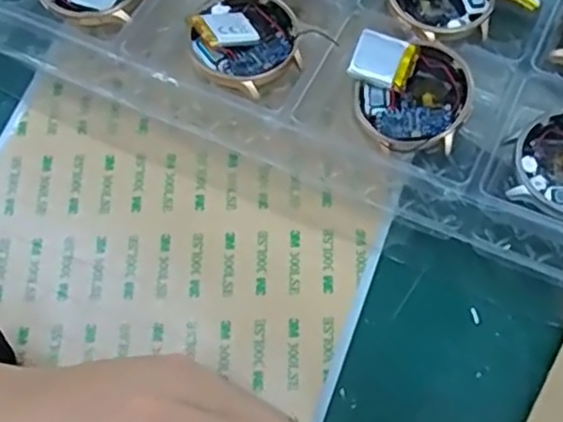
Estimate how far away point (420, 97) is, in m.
0.25
